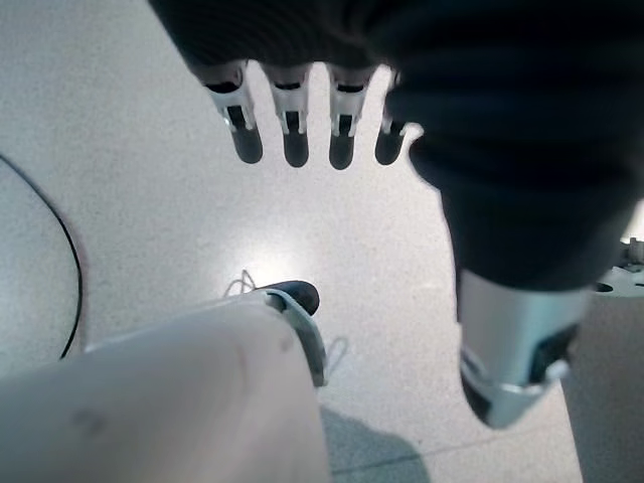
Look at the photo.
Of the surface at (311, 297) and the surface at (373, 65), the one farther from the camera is the surface at (311, 297).
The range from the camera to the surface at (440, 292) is 43.7cm.
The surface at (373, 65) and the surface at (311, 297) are 35.6cm apart.
